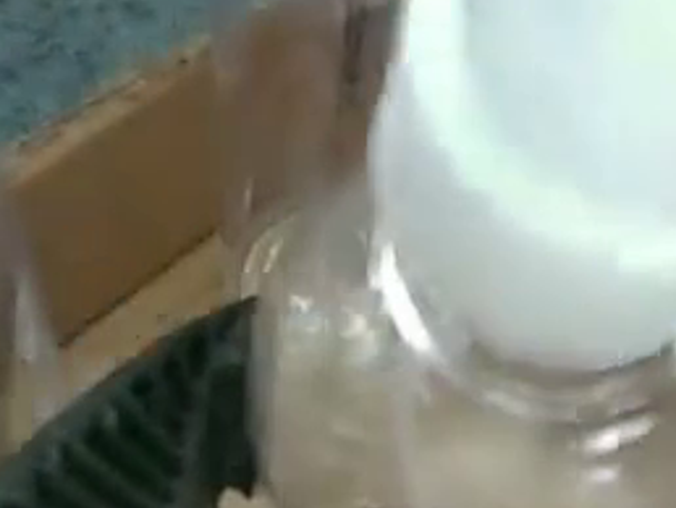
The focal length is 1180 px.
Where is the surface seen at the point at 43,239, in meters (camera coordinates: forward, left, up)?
(0.164, 0.040, 0.002)

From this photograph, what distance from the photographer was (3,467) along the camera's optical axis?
0.10m

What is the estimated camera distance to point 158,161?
0.17 meters

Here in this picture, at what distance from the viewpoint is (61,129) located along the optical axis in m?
0.16

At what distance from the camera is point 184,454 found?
104mm

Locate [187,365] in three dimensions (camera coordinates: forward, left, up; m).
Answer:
(0.111, 0.014, -0.010)

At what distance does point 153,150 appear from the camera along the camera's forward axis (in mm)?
170

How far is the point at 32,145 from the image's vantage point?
0.16 meters

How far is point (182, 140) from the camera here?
0.17m

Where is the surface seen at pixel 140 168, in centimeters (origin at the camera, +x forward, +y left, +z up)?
(17.1, 2.8, 1.2)

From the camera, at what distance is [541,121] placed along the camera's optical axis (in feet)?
0.17

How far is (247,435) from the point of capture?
0.359 feet
